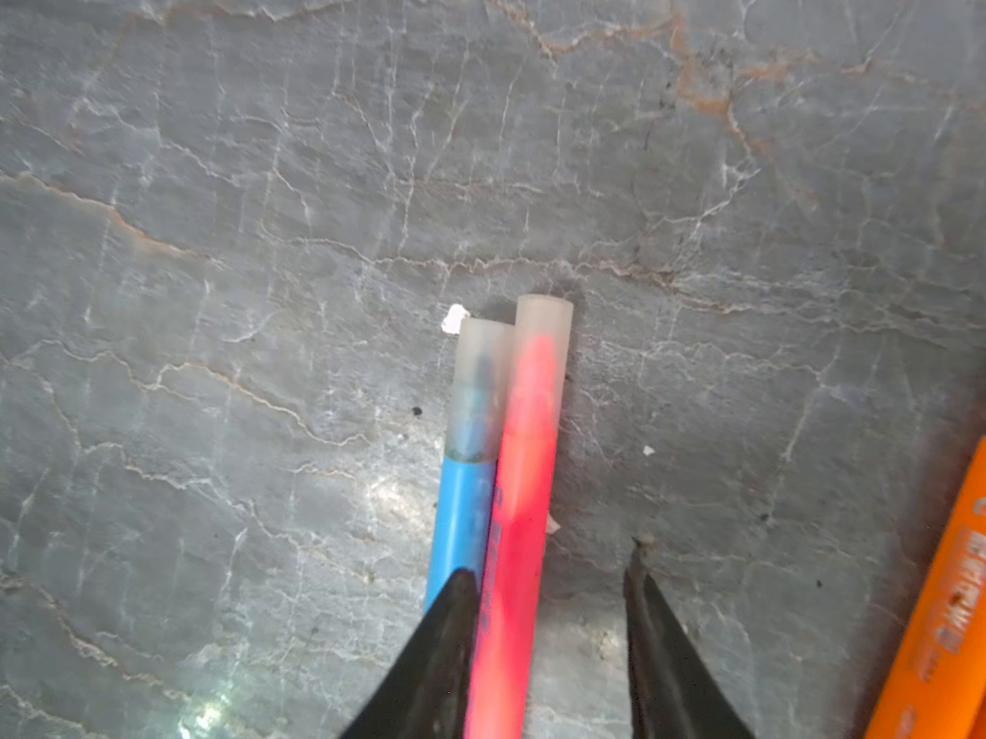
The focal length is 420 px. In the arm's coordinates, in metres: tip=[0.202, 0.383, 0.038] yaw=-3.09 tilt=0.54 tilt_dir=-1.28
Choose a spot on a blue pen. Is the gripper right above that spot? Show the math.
Blue pen: at (487, 337)
Spot straight below the gripper: (549, 561)
Offset right in the image ~ -0.016 m
Offset up in the image ~ 0.056 m
Image right, in the arm's axes = (cos(yaw), sin(yaw)) = (cos(-3.09), sin(-3.09)) = (-0.999, -0.052)
Image up, in the arm's axes = (-sin(yaw), cos(yaw)) = (0.052, -0.999)
Move = offset right * image right + offset up * image up = -0.016 * (-0.999, -0.052) + 0.056 * (0.052, -0.999) = (0.019, -0.055) m
Goal = tip + move = (0.202, 0.383) + (0.019, -0.055) = (0.221, 0.328) m
Distance to move = sqrt(0.019**2 + (-0.055)**2) = 0.058 m
Lined up (within 0.02 m)? 0.058 >= 0.02, so no
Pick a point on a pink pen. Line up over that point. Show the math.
Pink pen: at (503, 653)
Spot straight below the gripper: (549, 561)
Offset right in the image ~ -0.012 m
Offset up in the image ~ -0.020 m
Image right, in the arm's axes = (cos(yaw), sin(yaw)) = (cos(-3.09), sin(-3.09)) = (-0.999, -0.052)
Image up, in the arm's axes = (-sin(yaw), cos(yaw)) = (0.052, -0.999)
Move = offset right * image right + offset up * image up = -0.012 * (-0.999, -0.052) + (-0.020) * (0.052, -0.999) = (0.011, 0.021) m
Goal = tip + move = (0.202, 0.383) + (0.011, 0.021) = (0.213, 0.404) m
Distance to move = sqrt(0.011**2 + 0.021**2) = 0.024 m
Lined up already (within 0.02 m)? 0.024 >= 0.02, so no
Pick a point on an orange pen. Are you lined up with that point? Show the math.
Orange pen: at (980, 573)
Spot straight below the gripper: (549, 561)
Offset right in the image ~ 0.102 m
Offset up in the image ~ 0.001 m
Image right, in the arm's axes = (cos(yaw), sin(yaw)) = (cos(-3.09), sin(-3.09)) = (-0.999, -0.052)
Image up, in the arm's axes = (-sin(yaw), cos(yaw)) = (0.052, -0.999)
Move = offset right * image right + offset up * image up = 0.102 * (-0.999, -0.052) + 0.001 * (0.052, -0.999) = (-0.102, -0.006) m
Goal = tip + move = (0.202, 0.383) + (-0.102, -0.006) = (0.100, 0.377) m
Distance to move = sqrt((-0.102)**2 + (-0.006)**2) = 0.102 m
Lined up (within 0.02 m)? 0.102 >= 0.02, so no
